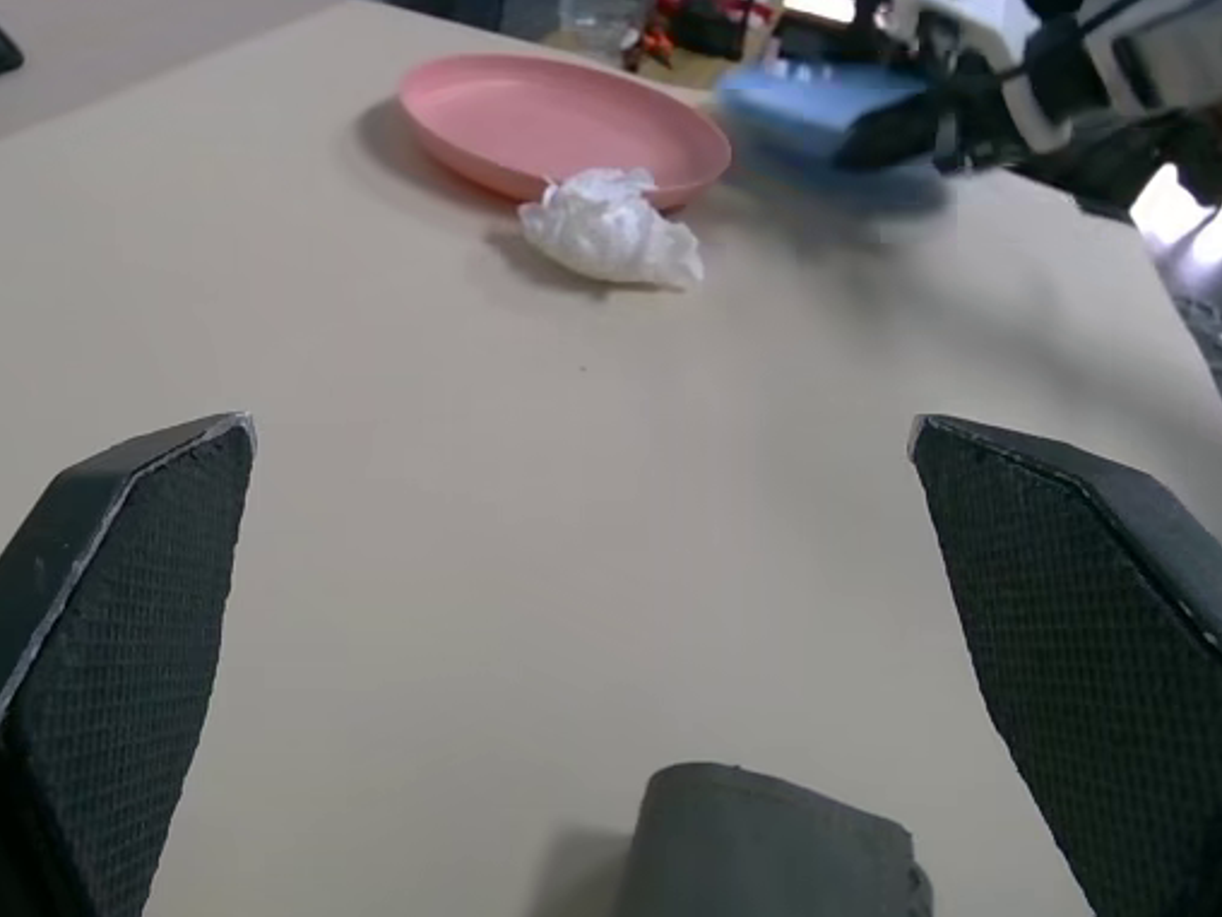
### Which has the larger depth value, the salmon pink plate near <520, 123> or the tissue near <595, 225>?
the salmon pink plate

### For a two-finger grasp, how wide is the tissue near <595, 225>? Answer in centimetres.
7.5 centimeters

